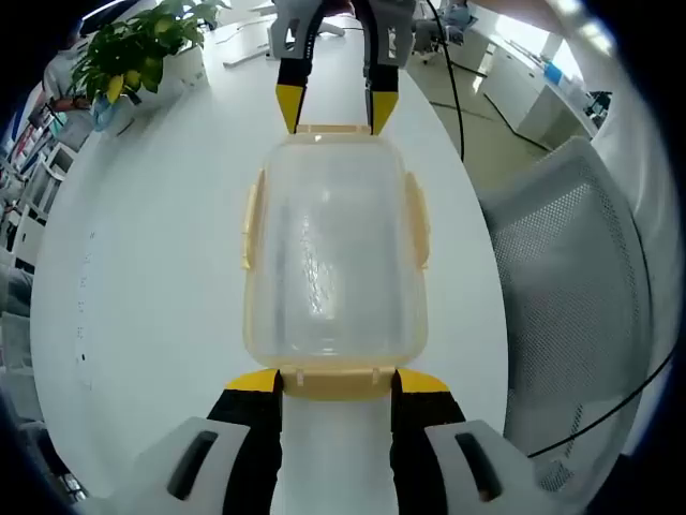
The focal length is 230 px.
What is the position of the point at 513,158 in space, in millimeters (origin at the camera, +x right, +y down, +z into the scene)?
(1493, -923, 1366)

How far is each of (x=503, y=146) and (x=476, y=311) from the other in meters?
2.068

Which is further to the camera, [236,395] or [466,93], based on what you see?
[466,93]

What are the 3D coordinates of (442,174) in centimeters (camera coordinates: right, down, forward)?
(12.7, -11.4, 24.9)

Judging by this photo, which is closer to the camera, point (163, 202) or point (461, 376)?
point (461, 376)

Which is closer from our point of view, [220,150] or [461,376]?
[461,376]

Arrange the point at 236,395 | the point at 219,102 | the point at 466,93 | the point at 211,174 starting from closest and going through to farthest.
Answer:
the point at 236,395 < the point at 211,174 < the point at 219,102 < the point at 466,93

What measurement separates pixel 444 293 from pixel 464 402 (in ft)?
0.383

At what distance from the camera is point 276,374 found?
0.320 ft

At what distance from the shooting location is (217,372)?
174 mm

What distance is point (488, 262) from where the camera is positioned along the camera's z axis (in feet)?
0.707

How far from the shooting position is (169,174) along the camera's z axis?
9.60 inches

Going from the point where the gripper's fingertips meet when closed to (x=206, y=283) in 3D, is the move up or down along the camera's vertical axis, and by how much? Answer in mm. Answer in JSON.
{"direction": "up", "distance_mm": 32}

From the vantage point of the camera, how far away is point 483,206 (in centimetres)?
23.9

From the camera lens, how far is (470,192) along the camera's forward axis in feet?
0.796

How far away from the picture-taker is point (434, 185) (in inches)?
9.55

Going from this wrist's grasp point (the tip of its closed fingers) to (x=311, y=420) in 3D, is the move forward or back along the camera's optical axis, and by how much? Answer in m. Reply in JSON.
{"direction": "forward", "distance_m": 0.041}

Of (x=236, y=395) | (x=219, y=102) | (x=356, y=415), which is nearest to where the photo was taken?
(x=236, y=395)

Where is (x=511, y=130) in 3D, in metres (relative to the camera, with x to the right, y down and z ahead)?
(1.749, -1.380, 1.507)

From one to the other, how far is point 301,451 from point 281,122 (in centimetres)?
39.4

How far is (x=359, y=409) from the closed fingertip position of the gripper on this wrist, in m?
0.090

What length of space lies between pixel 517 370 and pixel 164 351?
40.9 cm

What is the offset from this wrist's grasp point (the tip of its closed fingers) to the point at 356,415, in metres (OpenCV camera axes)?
(0.016, 0.082, 0.044)

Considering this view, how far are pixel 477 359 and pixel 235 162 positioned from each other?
359mm

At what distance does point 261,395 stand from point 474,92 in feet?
9.964

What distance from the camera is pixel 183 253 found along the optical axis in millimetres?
208

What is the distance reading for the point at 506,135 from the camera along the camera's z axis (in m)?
1.459
